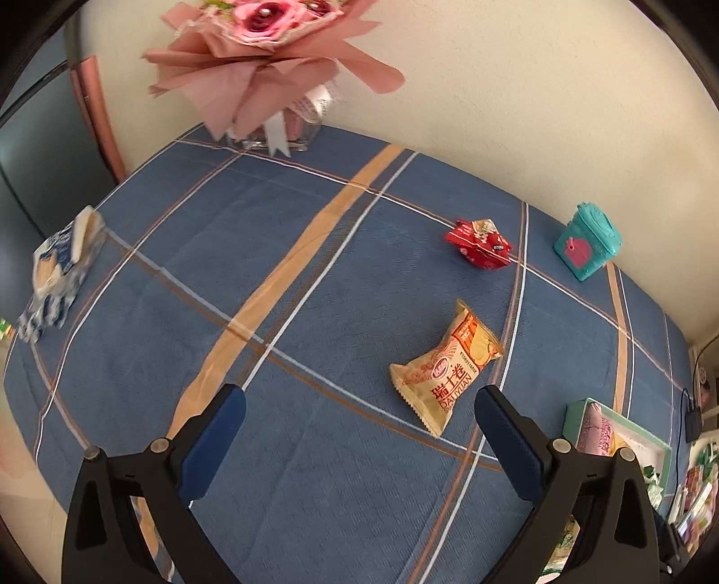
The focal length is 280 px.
Find the distance between pixel column 281, row 90 and the camera.

21.2 centimeters.

Work out how far pixel column 492, row 252 is from the camera's viewpoint.

24.6 centimeters.

Given 40 centimeters, is pixel column 525, row 333 nearer the camera than that?

Yep.

Does pixel column 327, row 439 appear closer to the camera than pixel column 542, row 152 in this picture?

Yep.

Of pixel column 345, row 501 and pixel column 275, row 210, which is a longer way from the camera?

Pixel column 275, row 210.

Checking: how far is pixel column 542, row 152 from pixel column 275, row 210?

41.7 centimeters.

How far is pixel column 492, row 252 to pixel column 525, row 333?

9.0 centimeters.

